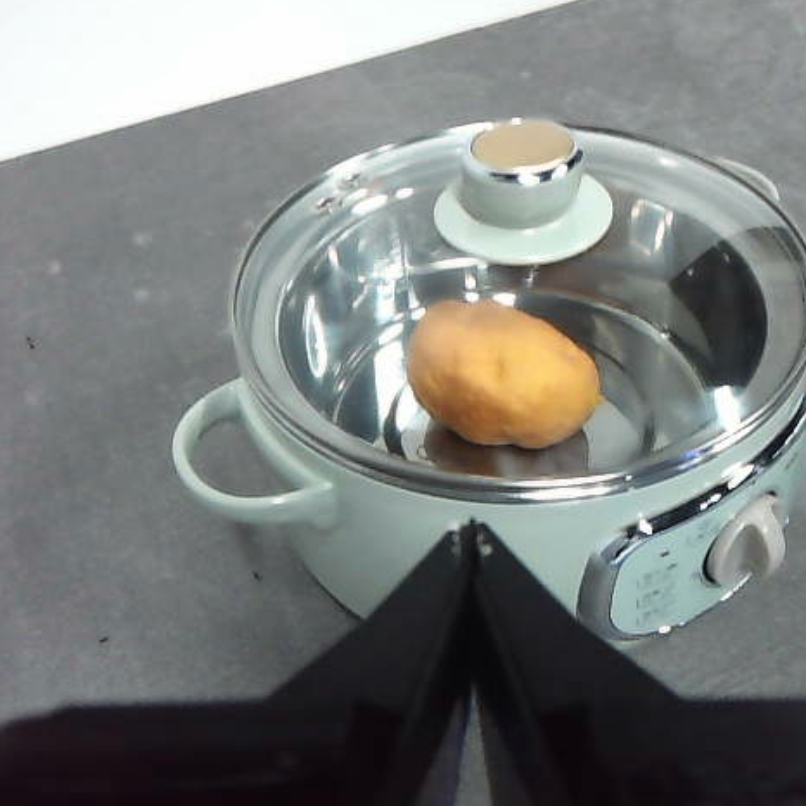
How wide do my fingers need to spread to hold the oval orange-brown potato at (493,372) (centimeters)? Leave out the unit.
6.3

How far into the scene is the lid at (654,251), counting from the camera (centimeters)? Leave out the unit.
39.0

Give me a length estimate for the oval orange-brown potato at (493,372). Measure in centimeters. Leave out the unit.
8.9

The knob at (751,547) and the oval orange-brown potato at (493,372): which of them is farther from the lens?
oval orange-brown potato

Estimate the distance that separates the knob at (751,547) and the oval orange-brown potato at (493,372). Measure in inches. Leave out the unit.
4.9

